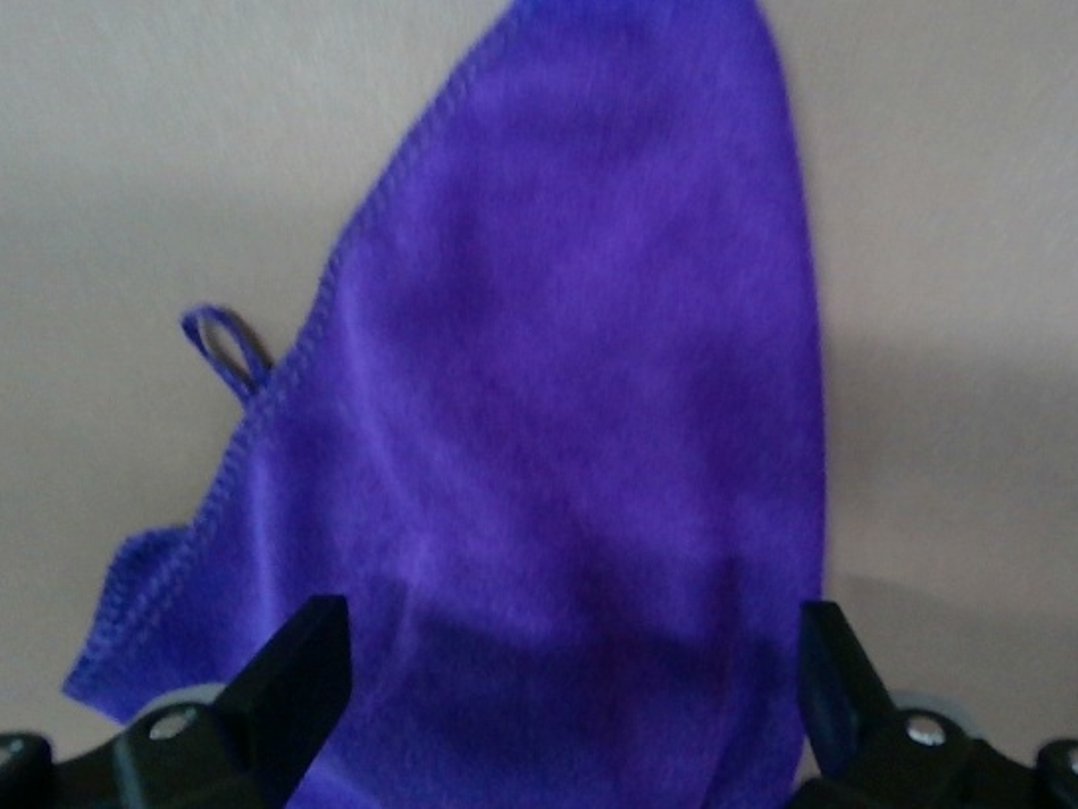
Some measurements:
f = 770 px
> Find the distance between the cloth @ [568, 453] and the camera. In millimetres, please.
about 161 mm
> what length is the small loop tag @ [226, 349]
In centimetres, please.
about 2.2 cm
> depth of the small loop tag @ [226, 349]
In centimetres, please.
about 17.1 cm
